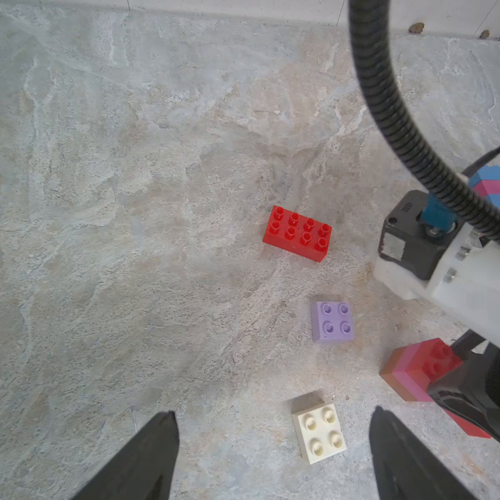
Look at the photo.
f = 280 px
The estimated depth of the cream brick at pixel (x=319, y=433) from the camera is 21 cm.
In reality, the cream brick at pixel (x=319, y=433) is 3 cm wide.
